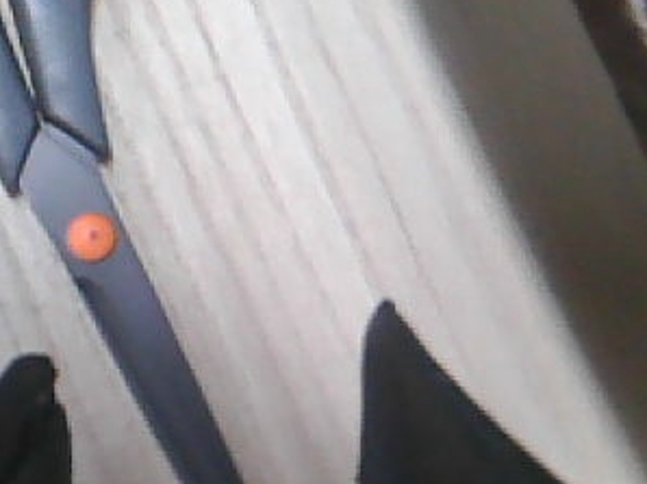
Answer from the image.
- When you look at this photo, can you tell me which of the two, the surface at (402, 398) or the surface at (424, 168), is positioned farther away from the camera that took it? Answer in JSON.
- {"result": "surface at (424, 168)"}
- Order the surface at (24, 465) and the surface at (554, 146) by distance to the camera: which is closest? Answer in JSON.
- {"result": "surface at (24, 465)"}
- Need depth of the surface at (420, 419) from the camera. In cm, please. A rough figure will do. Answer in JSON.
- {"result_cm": 10}
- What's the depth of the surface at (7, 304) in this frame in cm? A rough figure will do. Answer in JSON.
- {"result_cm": 21}
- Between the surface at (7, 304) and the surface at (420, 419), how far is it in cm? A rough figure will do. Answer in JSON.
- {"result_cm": 13}
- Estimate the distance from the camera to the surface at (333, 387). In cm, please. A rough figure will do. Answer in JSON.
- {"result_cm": 23}
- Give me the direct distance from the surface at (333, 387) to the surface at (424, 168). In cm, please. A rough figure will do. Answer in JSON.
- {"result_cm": 5}
